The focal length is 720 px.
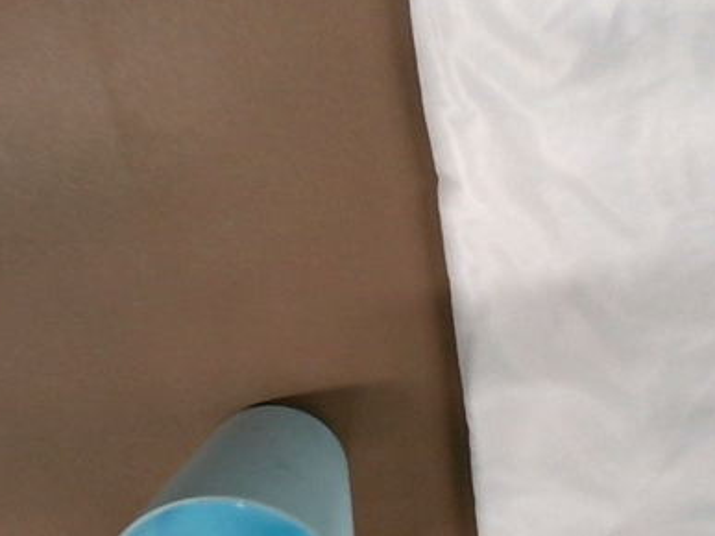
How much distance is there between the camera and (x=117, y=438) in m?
0.293

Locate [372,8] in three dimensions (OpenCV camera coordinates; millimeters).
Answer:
(5, -85, 243)

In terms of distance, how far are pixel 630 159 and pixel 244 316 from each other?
0.150 m

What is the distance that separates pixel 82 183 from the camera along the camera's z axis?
0.267 meters

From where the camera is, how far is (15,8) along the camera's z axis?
0.831 ft

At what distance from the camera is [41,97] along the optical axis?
0.260 metres

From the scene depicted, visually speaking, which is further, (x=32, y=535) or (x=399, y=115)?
(x=32, y=535)

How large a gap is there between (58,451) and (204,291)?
9.5 centimetres

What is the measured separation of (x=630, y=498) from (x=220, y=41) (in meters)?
0.228

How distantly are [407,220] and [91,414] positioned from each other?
0.148 m

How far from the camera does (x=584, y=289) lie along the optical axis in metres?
0.251

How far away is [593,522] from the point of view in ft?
0.898

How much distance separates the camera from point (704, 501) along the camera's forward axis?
26.8 centimetres

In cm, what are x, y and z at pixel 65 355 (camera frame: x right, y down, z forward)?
(-11.2, 3.4, 28.5)

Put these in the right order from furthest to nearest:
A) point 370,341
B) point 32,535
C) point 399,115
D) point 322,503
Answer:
point 32,535 → point 370,341 → point 399,115 → point 322,503

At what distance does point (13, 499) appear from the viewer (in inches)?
11.98

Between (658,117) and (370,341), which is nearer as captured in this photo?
(658,117)

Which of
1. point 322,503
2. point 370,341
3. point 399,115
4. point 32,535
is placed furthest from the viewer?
point 32,535

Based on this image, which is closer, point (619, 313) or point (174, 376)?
point (619, 313)

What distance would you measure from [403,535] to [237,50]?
0.654ft

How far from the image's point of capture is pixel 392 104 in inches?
9.85

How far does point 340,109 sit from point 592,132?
0.281 feet

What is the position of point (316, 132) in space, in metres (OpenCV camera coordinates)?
(-0.014, -0.047, 0.255)
